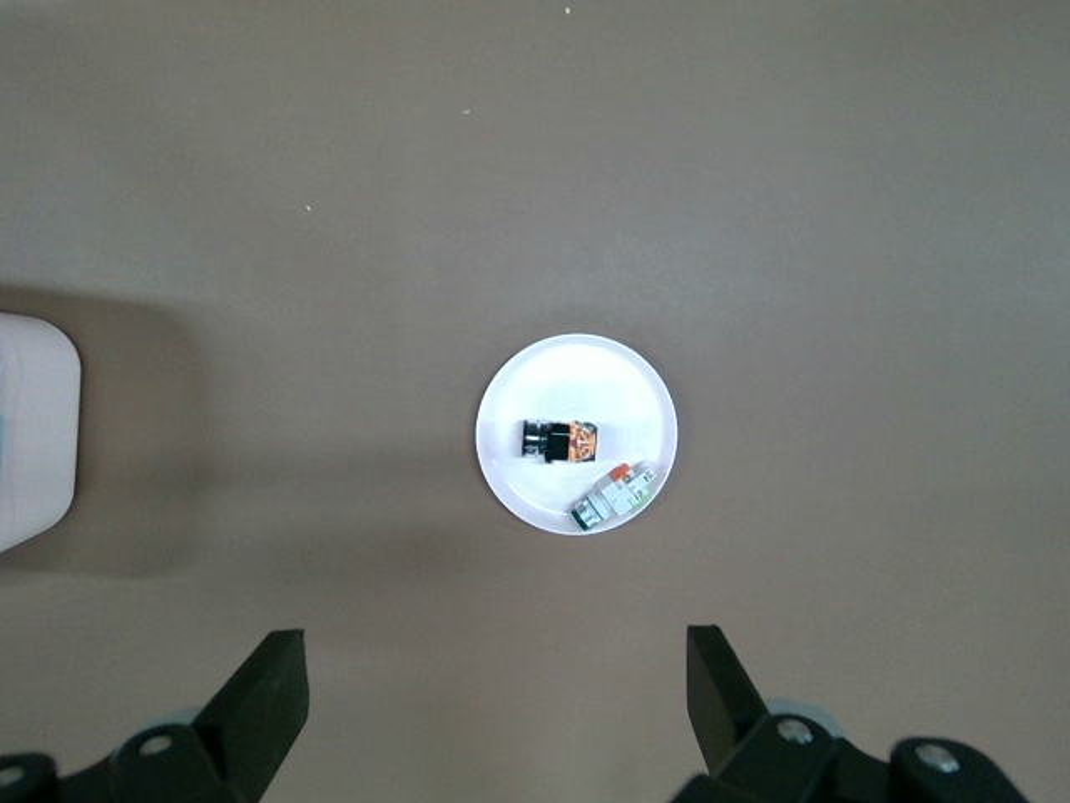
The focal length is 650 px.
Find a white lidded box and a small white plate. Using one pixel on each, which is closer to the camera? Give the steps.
White lidded box: at (32, 435), depth ≈ 50.5 cm
Small white plate: at (577, 377), depth ≈ 60.0 cm
Depths: 50.5 < 60.0
Closer to the camera: white lidded box
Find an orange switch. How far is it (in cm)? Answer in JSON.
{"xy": [555, 444], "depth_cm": 57.6}
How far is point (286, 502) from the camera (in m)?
0.602
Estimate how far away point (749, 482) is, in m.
0.613
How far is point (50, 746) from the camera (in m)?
0.608
